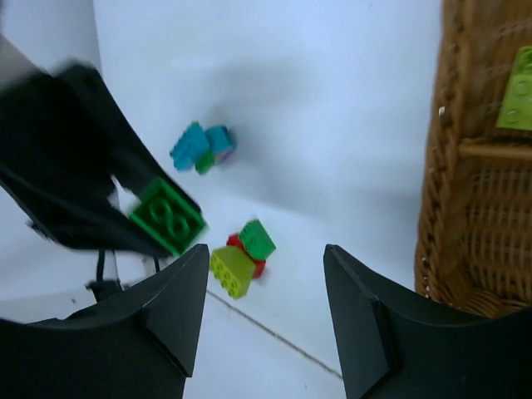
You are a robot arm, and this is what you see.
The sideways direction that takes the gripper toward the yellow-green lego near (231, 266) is left.
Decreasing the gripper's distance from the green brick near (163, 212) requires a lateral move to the left.
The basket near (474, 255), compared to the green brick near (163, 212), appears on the right side in the image.
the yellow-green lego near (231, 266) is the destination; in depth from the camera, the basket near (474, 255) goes farther
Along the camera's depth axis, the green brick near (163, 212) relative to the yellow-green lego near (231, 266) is closer.
